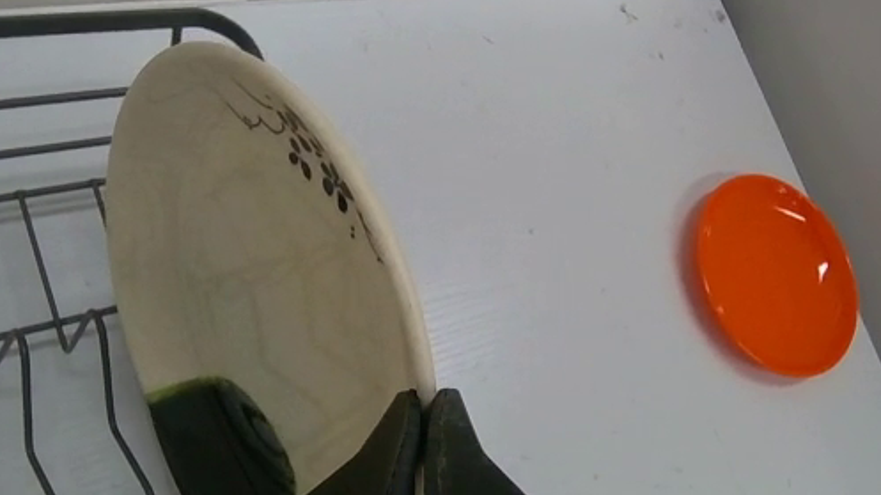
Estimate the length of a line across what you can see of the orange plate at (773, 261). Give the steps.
Actual span ~ 15.0 cm
Opposite edges: (728, 180), (823, 370)
Span in pixels = sqrt((823 - 728)**2 + (370 - 180)**2) = 212 px
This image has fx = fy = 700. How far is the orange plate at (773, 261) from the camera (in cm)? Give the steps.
Distance = focal length * actual span / span in pixels = 700 * 15.0 / 212 = 49.5 cm
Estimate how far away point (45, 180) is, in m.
0.33
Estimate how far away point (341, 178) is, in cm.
14.6
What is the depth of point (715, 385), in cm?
46.2
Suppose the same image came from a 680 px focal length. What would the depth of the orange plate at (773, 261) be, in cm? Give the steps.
Distance = focal length * actual span / span in pixels = 680 * 15.0 / 212 = 48.1 cm
